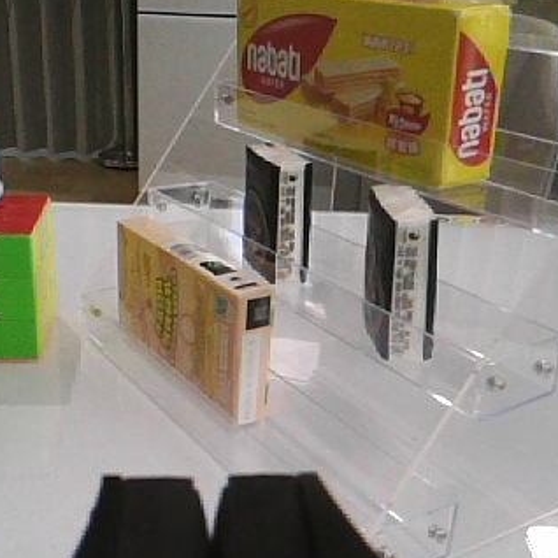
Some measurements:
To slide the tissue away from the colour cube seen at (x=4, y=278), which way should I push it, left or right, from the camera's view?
right
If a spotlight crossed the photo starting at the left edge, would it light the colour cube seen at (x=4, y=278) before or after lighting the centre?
before
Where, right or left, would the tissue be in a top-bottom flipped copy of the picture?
right
